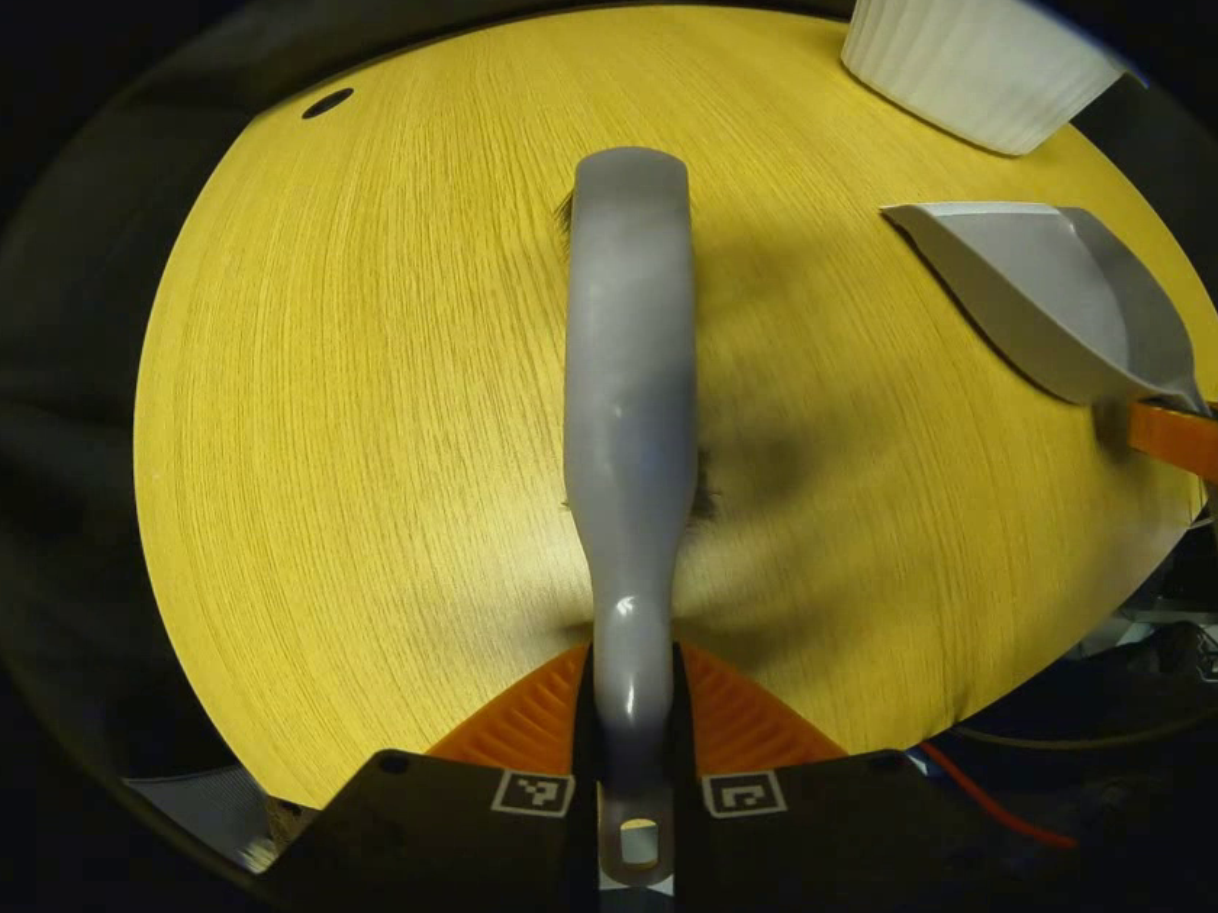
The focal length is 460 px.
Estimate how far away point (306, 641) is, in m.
0.148
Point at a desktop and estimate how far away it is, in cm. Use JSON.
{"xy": [364, 367], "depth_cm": 16.3}
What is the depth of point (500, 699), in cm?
10.8
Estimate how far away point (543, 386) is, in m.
0.163
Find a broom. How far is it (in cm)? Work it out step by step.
Location: (628, 409)
Opposite edges: (573, 517), (688, 517)
Apparent size = 688 - 573 = 115 px
True size ≈ 2.9 cm
Distance = focal length * true size / apparent size = 460 * 2.9 / 115 = 11.6 cm
